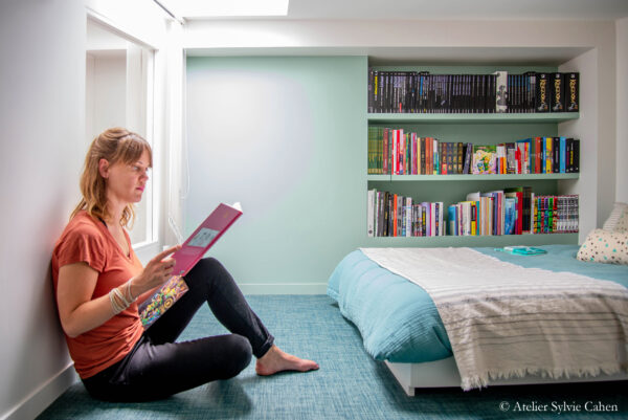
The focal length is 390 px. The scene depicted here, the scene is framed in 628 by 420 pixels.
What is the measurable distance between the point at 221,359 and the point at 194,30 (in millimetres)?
2470

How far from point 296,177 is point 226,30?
1.20m

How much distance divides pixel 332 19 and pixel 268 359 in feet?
7.80

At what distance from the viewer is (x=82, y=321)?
3.93 feet

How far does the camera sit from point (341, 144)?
10.1 feet

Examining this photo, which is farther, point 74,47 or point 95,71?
point 95,71

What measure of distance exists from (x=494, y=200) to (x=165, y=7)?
2.77 metres

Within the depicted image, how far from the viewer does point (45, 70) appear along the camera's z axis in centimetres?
140

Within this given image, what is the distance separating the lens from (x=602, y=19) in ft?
9.37

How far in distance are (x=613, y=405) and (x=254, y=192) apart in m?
2.46

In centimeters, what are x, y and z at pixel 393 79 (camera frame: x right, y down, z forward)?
(61, -102, 301)

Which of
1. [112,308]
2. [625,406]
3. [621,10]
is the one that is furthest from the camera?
[621,10]

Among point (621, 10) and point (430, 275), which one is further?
point (621, 10)

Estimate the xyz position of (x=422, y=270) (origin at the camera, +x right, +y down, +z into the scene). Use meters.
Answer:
(0.55, 0.31, 1.97)

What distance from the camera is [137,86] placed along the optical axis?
2.73 metres

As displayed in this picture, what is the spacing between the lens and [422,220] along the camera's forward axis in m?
3.06

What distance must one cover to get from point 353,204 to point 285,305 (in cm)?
95

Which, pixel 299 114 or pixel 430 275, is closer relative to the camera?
pixel 430 275

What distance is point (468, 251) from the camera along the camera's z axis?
2.64m

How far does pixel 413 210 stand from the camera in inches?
120

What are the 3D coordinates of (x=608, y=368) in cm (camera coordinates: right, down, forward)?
(113, 61, 148)

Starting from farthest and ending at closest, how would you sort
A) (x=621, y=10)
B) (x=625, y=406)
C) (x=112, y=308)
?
(x=621, y=10) > (x=625, y=406) > (x=112, y=308)

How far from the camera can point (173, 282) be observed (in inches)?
61.6
